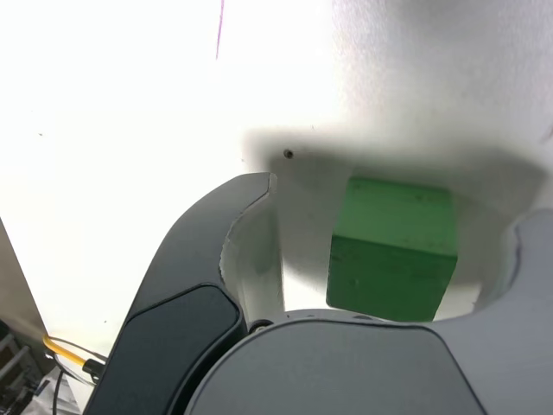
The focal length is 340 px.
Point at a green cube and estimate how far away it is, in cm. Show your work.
Position in the image: (394, 238)
Edges: (332, 243), (456, 259)
Size in the image = √((456 - 332)² + (259 - 243)²) = 125 px
True size ≈ 3.9 cm
Distance = focal length · true size / size in the image = 340 · 3.9 / 125 = 10.6 cm
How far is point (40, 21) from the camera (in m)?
0.151
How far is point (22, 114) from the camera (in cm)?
19.0
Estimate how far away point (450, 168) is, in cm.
12.9
